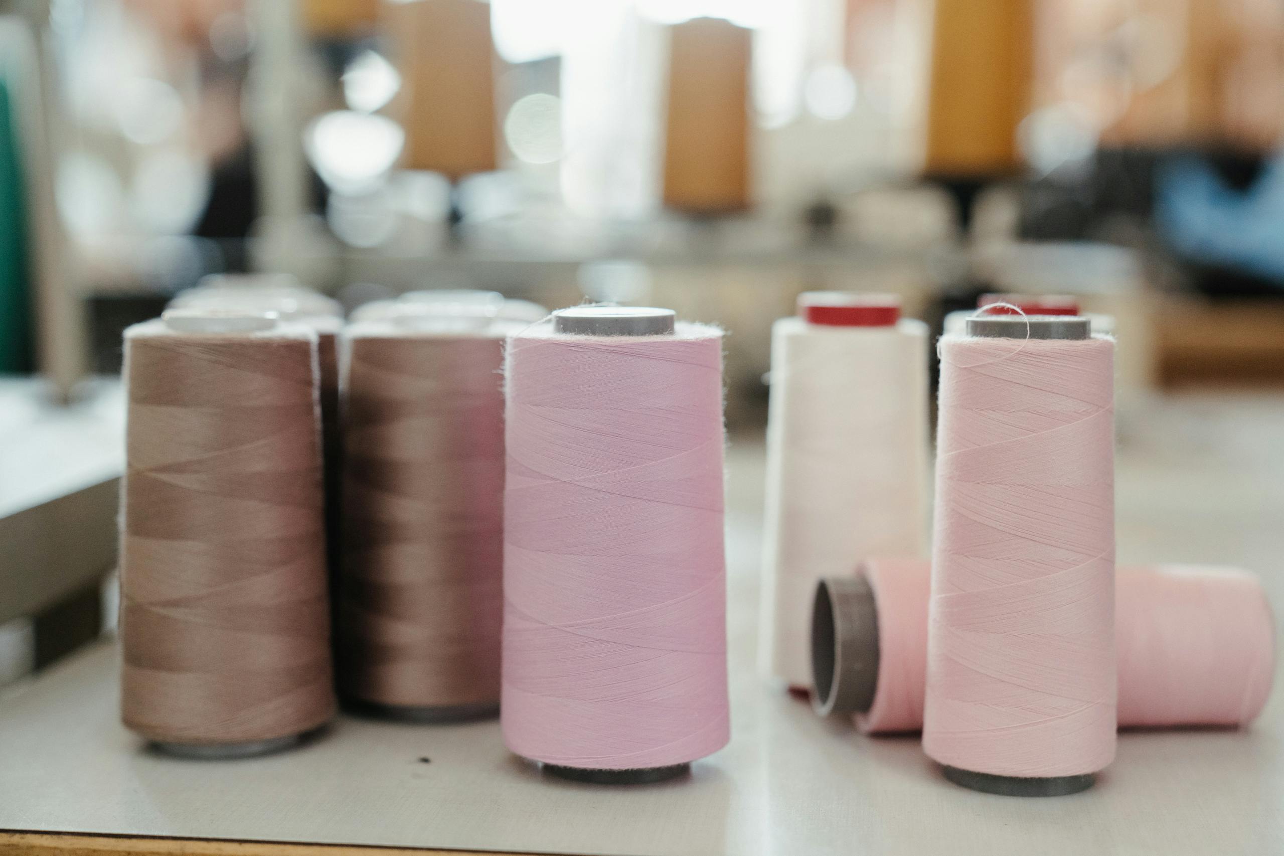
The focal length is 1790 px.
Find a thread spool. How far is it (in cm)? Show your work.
Pixel: (1023, 558)
Edges: (1019, 793), (1027, 319)
Size in pixels = sqrt((1027 - 1019)^2 + (793 - 319)^2) = 474 px
Actual size: about 14.1 cm
Distance from the camera = focal length * actual size / size in pixels = 1790 * 14.1 / 474 = 53.2 cm
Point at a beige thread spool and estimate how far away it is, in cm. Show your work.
Pixel: (221, 538)
Edges: (217, 310), (228, 753)
Size in pixels = sqrt((228 - 217)^2 + (753 - 310)^2) = 443 px
Actual size: about 13.8 cm
Distance from the camera = focal length * actual size / size in pixels = 1790 * 13.8 / 443 = 55.8 cm
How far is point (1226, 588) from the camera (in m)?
0.598
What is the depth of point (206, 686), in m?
0.557
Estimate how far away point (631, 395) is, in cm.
52.7
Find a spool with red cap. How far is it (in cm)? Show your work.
Pixel: (837, 458)
Edges: (795, 689), (872, 296)
Size in pixels = sqrt((872 - 795)^2 + (689 - 296)^2) = 400 px
Actual size: about 14.0 cm
Distance from the camera = focal length * actual size / size in pixels = 1790 * 14.0 / 400 = 62.6 cm
